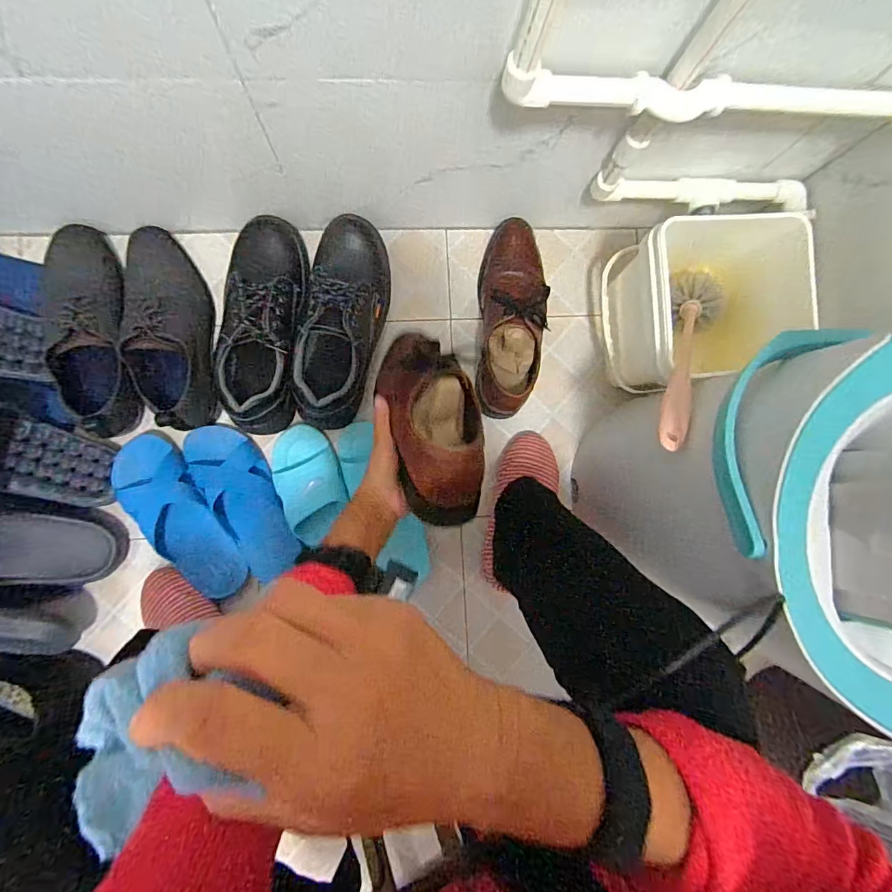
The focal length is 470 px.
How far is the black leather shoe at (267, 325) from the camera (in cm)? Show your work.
Opposite edges: (272, 215), (249, 434)
True size across the view: about 29.1 cm
Size in pixels = sqrt((272 - 249)^2 + (434 - 215)^2) = 220 px
Distance from the camera = focal length * true size / size in pixels = 470 * 29.1 / 220 = 62.2 cm
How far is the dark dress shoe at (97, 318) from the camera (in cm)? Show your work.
Opposite edges: (69, 224), (103, 437)
True size across the view: about 27.5 cm
Size in pixels = sqrt((103 - 69)^2 + (437 - 224)^2) = 216 px
Distance from the camera = focal length * true size / size in pixels = 470 * 27.5 / 216 = 59.8 cm
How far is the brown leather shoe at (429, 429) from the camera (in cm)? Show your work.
Opposite edges: (406, 331), (461, 525)
True size across the view: about 21.7 cm
Size in pixels = sqrt((461 - 406)^2 + (525 - 331)^2) = 202 px
Distance from the camera = focal length * true size / size in pixels = 470 * 21.7 / 202 = 50.5 cm
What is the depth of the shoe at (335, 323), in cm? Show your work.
Opposite edges: (364, 219), (320, 429)
True size across the view: about 28.9 cm
Size in pixels = sqrt((364 - 320)^2 + (429 - 219)^2) = 215 px
Distance from the camera = focal length * true size / size in pixels = 470 * 28.9 / 215 = 63.2 cm
